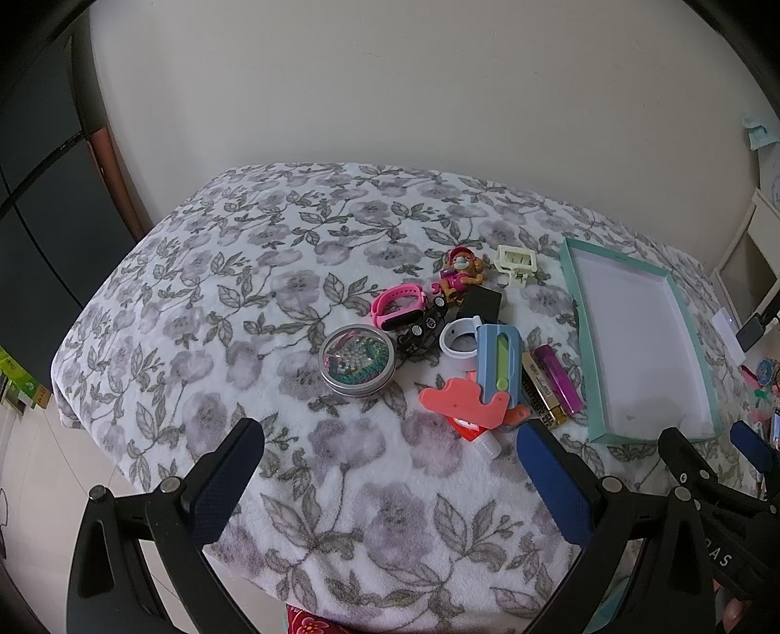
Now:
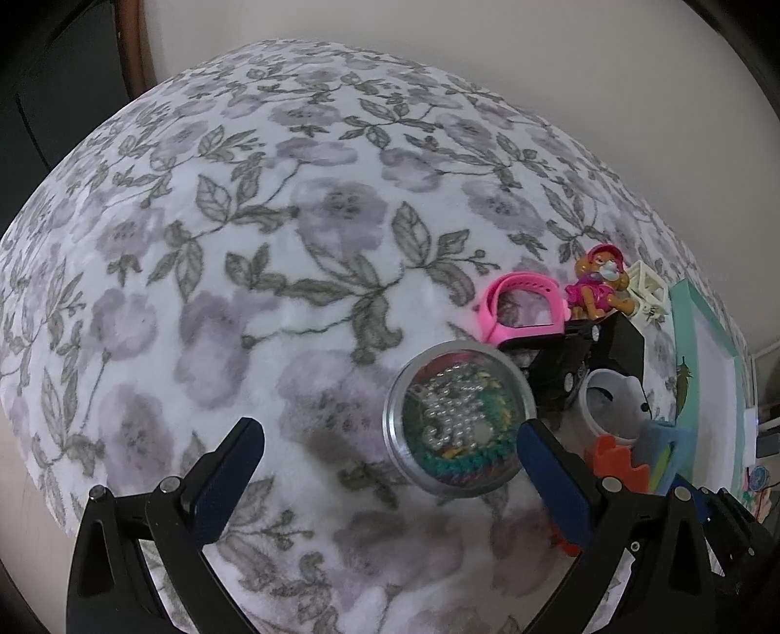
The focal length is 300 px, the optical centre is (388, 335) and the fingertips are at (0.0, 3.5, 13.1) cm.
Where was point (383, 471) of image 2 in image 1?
[330, 399]
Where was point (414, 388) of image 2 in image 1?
[332, 352]
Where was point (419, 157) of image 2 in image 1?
[337, 243]
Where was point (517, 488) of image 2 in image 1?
[413, 399]
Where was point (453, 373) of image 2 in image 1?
[350, 341]
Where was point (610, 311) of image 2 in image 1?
[467, 287]
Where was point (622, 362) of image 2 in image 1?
[470, 312]
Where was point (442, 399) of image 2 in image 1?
[345, 352]
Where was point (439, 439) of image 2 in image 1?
[344, 368]
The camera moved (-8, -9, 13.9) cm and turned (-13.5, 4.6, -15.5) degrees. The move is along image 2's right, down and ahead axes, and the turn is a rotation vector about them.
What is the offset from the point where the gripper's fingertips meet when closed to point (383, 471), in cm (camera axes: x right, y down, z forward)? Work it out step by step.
Match in image 1: (330, 399)
Lens distortion: small
With the camera's turn undone = (330, 399) rotated by (13.5, -4.6, 15.5) degrees = (300, 308)
Shift in y = 308 − 471 = -163 px
Pixels from centre = 308 − 335 = -27 px
Depth = (focal length × move down − pixels from centre × move ahead) / shift = (300 × (-9) − (-27) × 13.9) / (-163) = (-2700 − (-375.3)) / (-163) = -2324.7 / (-163) = 14.3 cm
Right of the camera ≈ -0.3 cm
Down from the camera ≈ 7.0 cm
Offset = (right, down, depth) − fingertips = (-0.3, 7.0, 14.3) − (0.0, 3.5, 13.1) = (-0.3, 3.5, 1.2) cm
Between the fingers? no
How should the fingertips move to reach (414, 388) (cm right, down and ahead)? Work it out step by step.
Match in image 1: (332, 352)
Lens distortion: small
With the camera's turn undone = (332, 352) rotated by (13.5, -4.6, 15.5) degrees = (313, 261)
Shift in y = 261 − 388 = -127 px
Pixels from centre = 261 − 335 = -74 px
Depth = (focal length × move down − pixels from centre × move ahead) / shift = (300 × (-9) − (-74) × 13.9) / (-127) = (-2700 − (-1028.6)) / (-127) = -1671.4 / (-127) = 13.2 cm
Right of the camera = (x − centre x) × depth / focal length = (414 − 388) × 13.2 / 300 = 1.1 cm
Down from the camera = (y − centre y) × depth / focal length = (388 − 335) × 13.2 / 300 = 2.3 cm
Offset = (right, down, depth) − fingertips = (1.1, 2.3, 13.2) − (0.0, 3.5, 13.1) = (1.1, -1.2, 0.1) cm
Between the fingers? maybe
